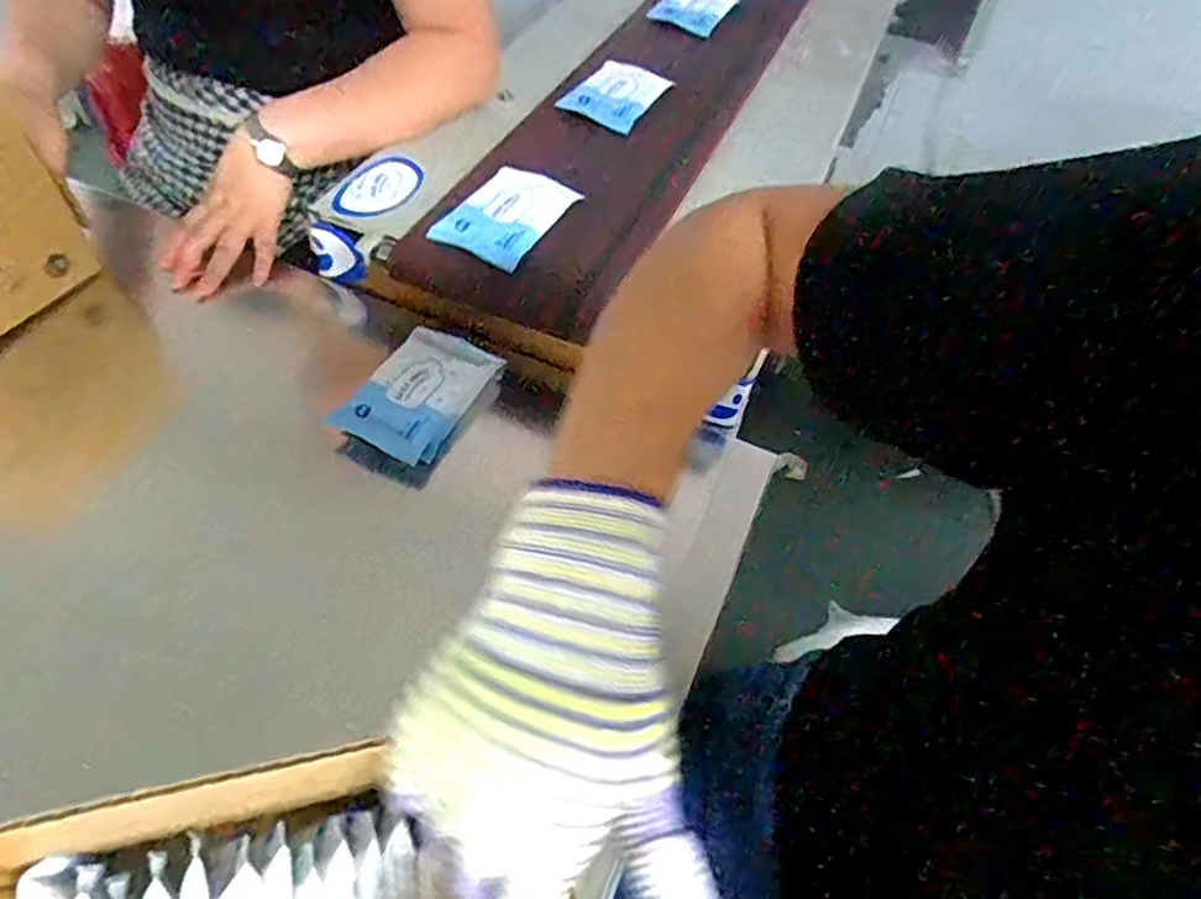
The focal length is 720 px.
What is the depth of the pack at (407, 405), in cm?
62.5
